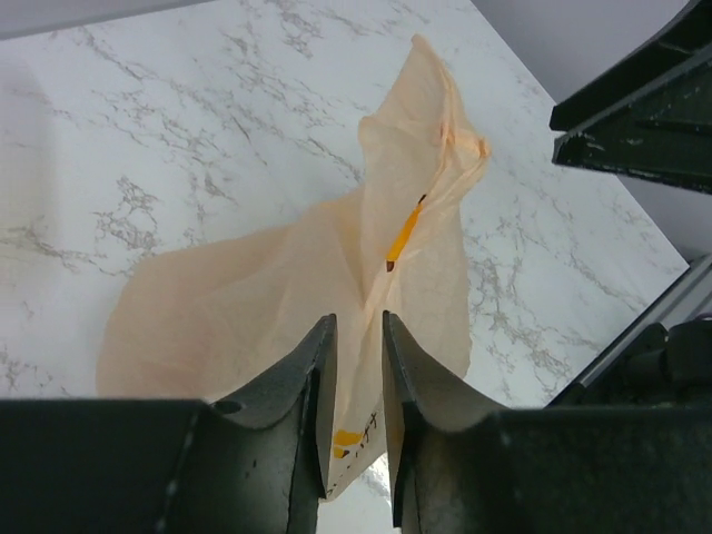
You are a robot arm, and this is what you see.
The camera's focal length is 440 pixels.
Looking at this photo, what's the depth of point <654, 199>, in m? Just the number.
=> 0.734
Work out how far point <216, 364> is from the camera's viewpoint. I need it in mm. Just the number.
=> 435
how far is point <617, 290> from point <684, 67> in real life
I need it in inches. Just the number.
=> 20.5
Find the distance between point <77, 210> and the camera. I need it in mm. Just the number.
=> 453
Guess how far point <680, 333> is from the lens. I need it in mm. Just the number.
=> 483
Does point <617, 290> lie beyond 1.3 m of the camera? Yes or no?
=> No
